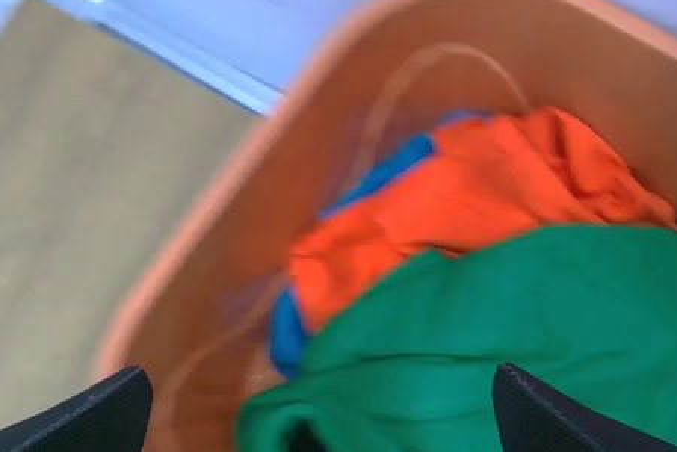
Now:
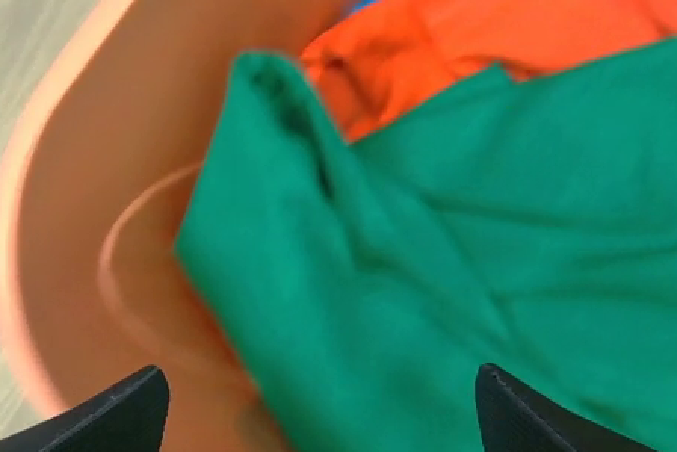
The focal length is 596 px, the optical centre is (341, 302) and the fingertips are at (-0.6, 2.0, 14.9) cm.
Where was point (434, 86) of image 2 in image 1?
[389, 266]
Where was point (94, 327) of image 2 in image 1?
out of view
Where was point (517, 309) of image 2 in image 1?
[449, 429]
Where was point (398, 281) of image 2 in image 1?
[368, 413]
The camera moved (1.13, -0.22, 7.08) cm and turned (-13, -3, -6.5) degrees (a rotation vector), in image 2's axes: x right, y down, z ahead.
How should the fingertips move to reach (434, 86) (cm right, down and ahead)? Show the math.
Same point in image 1: (389, 266)
Lens distortion: small
Without the rotation = (389, 266) rotated by (13, 3, 6.5) degrees = (435, 133)
Parallax in y = 133 − 86 = 47 px
Pixels from centre = 133 − 302 = -169 px
Depth = (focal length × move down − pixels from centre × move ahead) / parallax = (596 × (-0.22) − (-169) × 7.08) / 47 = (-131.12 − (-1196.52)) / 47 = 1065.4 / 47 = 22.7 cm
Right of the camera = (x − centre x) × depth / focal length = (434 − 341) × 22.7 / 596 = 3.5 cm
Down from the camera = (y − centre y) × depth / focal length = (86 − 302) × 22.7 / 596 = -8.2 cm
Offset = (right, down, depth) − fingertips = (3.5, -8.2, 22.7) − (-0.6, 2.0, 14.9) = (4.1, -10.2, 7.8) cm
Would closing now pinch that exact spot? no
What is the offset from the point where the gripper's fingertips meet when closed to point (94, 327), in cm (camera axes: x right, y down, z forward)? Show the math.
Same point in image 1: out of view, so can't triangulate
Depth ≈ 19.0 cm
Right of the camera = (x − centre x) × depth / focal length = (94 − 341) × 19.0 / 596 = -7.9 cm
Down from the camera = (y − centre y) × depth / focal length = (327 − 302) × 19.0 / 596 = 0.8 cm
Offset = (right, down, depth) − fingertips = (-7.9, 0.8, 19.0) − (-0.6, 2.0, 14.9) = (-7.3, -1.2, 4.1) cm
Would closing now pinch that exact spot? no
